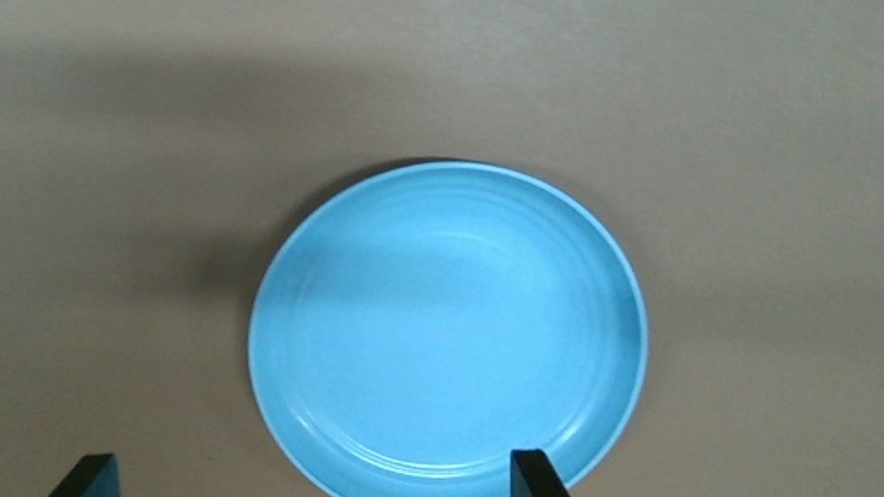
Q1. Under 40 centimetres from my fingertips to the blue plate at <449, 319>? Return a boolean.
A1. True

